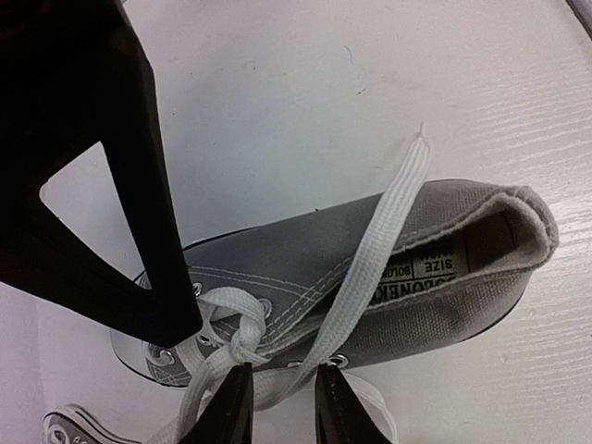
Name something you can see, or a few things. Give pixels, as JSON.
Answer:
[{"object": "lace strand", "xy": [375, 251]}]

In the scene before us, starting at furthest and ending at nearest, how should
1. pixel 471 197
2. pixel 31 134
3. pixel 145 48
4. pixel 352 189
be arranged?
1. pixel 145 48
2. pixel 352 189
3. pixel 471 197
4. pixel 31 134

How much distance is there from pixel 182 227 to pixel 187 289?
155mm

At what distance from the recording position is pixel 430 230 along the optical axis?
0.083 m

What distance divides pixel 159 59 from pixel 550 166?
35.8 cm

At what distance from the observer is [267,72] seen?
0.208 metres

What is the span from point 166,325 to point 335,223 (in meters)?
0.066

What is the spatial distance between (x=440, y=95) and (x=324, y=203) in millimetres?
86

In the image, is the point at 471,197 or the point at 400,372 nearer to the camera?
the point at 471,197

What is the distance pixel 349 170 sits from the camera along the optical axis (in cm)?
16.4

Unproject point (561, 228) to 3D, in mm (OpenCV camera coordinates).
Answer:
(122, 5, 104)

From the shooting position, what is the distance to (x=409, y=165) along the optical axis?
0.147 meters

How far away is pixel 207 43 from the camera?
0.256 meters

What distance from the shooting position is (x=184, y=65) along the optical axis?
268mm

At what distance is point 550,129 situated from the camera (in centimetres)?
11.1

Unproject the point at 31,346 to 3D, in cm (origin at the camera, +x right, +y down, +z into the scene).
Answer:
(-46.6, 23.7, 40.7)

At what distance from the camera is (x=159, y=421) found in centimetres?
20.7

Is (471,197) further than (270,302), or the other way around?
(270,302)
